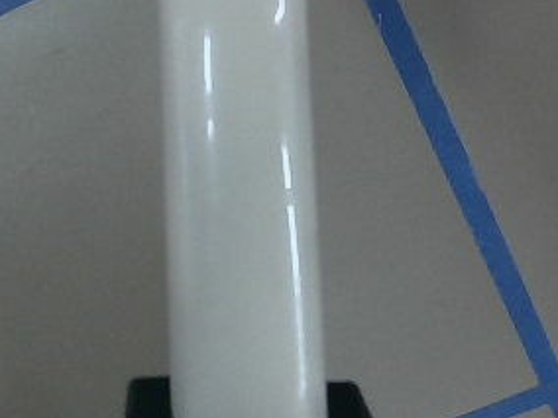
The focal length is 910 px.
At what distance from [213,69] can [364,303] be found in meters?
0.24

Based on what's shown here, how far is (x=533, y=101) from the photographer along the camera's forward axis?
12.98 inches

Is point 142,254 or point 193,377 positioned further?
point 142,254

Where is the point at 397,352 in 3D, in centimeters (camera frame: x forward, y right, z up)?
(37.7, 4.6, -5.6)

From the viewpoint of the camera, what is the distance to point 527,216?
353mm

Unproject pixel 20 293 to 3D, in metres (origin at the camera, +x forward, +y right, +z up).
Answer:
(0.346, -0.099, -0.033)

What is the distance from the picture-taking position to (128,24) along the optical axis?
0.982 ft

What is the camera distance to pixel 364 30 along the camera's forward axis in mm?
310

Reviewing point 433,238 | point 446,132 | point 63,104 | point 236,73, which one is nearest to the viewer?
point 236,73

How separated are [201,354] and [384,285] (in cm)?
22.8

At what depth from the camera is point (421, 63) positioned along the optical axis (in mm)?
318

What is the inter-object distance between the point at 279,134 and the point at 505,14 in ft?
0.66

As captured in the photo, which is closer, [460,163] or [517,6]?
[517,6]

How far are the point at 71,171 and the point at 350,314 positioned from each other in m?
0.12

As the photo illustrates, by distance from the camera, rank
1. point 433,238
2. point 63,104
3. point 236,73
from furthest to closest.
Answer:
point 433,238 > point 63,104 > point 236,73

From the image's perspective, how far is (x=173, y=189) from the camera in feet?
0.46

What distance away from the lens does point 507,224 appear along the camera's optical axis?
0.35 meters

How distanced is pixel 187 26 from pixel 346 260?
0.23 m

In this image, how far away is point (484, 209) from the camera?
34.9 centimetres

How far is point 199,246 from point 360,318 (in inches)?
9.29

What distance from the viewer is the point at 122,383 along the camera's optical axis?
371 millimetres

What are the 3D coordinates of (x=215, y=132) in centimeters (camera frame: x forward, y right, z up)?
(13.6, -1.0, 1.1)

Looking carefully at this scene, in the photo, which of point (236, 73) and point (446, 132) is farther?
point (446, 132)
